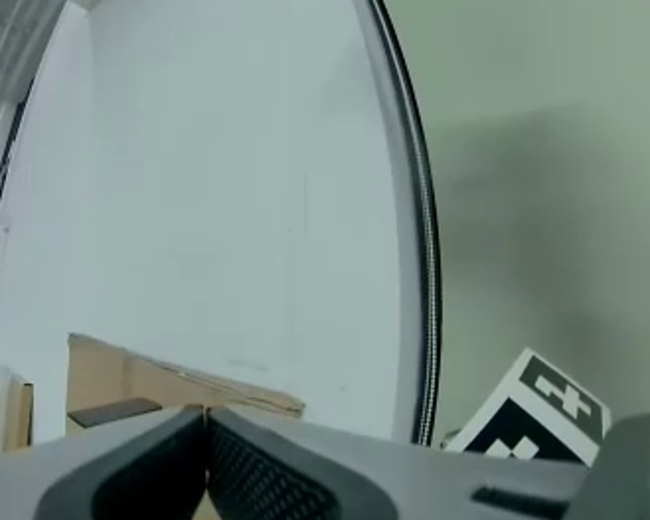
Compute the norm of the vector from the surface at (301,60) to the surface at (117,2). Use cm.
125.1 cm

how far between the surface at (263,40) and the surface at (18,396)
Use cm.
123.9 cm

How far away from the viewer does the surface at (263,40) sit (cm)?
40.0 cm

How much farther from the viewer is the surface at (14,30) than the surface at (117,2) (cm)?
141.9 cm

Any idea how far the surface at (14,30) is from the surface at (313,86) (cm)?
603.7 cm

